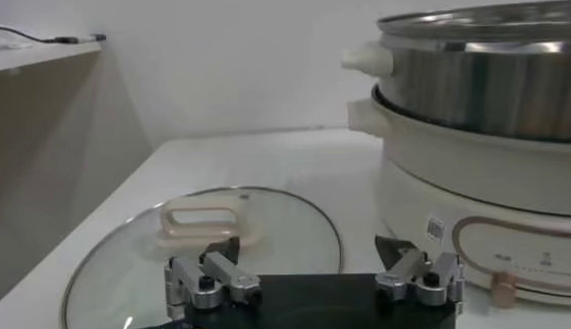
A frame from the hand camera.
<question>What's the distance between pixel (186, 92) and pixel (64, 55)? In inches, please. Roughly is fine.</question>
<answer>Somewhere around 8 in.</answer>
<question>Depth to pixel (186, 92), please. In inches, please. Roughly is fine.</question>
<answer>Looks like 27 in.</answer>
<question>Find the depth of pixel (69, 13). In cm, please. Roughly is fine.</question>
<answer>It's roughly 65 cm from the lens.</answer>
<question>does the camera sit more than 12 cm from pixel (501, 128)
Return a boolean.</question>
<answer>true</answer>
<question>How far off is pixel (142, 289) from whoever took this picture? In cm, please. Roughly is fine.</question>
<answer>The camera is 33 cm from pixel (142, 289).</answer>
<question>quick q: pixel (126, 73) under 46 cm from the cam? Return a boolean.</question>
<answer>false</answer>
